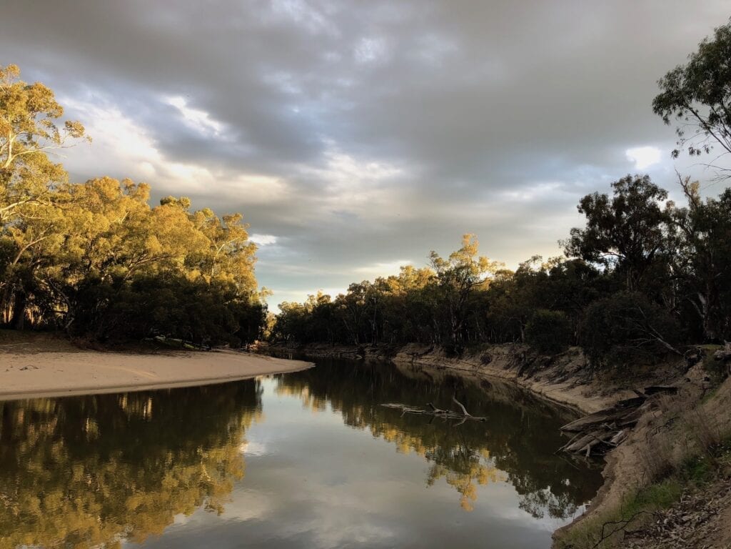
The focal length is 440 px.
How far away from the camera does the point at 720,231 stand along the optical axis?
26.0 meters

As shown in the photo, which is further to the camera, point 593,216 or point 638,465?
point 593,216

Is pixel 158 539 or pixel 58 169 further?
pixel 58 169

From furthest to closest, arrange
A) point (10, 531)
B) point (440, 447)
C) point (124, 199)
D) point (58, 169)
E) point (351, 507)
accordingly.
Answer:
point (124, 199) > point (58, 169) > point (440, 447) > point (351, 507) > point (10, 531)

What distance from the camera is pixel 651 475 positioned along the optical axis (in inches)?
402

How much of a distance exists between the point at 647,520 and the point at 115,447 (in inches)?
705

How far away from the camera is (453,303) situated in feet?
244

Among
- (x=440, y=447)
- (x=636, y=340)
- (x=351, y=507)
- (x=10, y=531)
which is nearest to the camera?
(x=10, y=531)

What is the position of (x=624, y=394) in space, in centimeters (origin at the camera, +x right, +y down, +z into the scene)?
(1618, 746, 2719)

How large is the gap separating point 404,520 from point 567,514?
490 cm

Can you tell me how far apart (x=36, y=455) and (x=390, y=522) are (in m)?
12.8

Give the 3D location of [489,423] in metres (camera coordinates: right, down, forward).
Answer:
(7.40, 8.89, 26.05)

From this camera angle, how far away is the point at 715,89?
726 inches

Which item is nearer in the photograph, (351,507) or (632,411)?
(351,507)

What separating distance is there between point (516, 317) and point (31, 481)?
56318mm

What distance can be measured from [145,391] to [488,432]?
2517 centimetres

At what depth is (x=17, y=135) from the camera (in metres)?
31.1

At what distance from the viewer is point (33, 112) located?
31.3m

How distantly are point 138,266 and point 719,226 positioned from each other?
51.3m

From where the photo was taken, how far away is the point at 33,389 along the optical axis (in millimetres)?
28328

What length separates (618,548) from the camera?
7.04 m

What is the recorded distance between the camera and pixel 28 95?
30391 millimetres

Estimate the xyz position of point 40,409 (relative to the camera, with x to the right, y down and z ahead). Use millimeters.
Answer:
(-17459, 7225, 23406)
